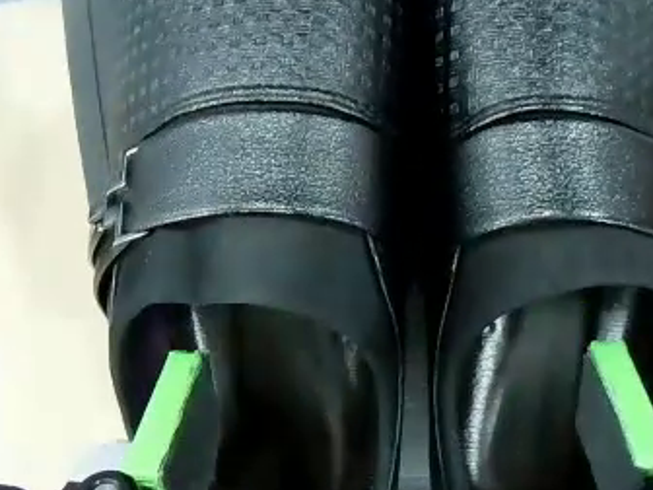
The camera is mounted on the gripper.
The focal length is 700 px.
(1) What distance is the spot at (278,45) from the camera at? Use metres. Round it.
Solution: 0.13 metres
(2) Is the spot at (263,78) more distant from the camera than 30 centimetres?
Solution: no
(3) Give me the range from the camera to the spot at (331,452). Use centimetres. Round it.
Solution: 14 centimetres
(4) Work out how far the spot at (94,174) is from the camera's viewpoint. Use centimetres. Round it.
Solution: 23 centimetres
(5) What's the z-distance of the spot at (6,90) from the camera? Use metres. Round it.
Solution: 0.33 metres
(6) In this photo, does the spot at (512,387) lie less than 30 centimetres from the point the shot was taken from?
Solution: yes
